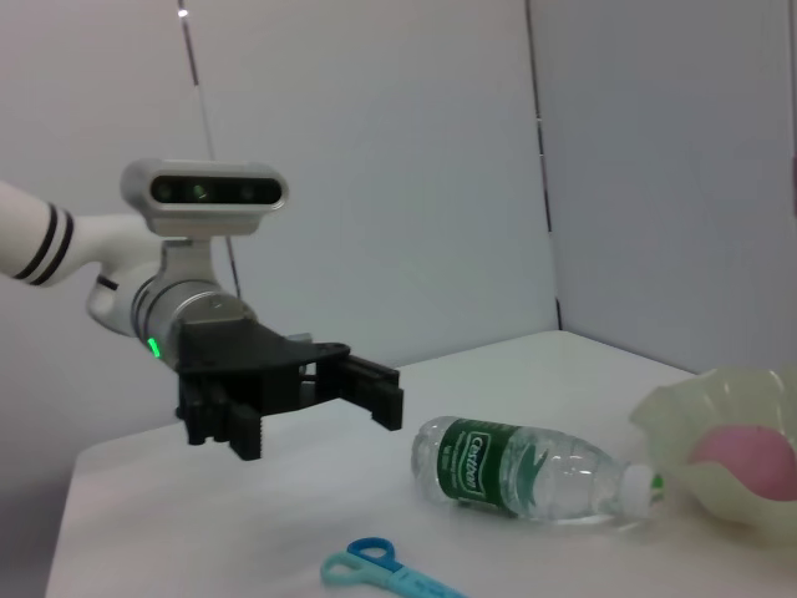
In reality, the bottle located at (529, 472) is 5.9 centimeters wide.
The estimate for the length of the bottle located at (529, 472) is 18.2 centimeters.
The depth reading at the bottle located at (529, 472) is 50.9 centimeters.
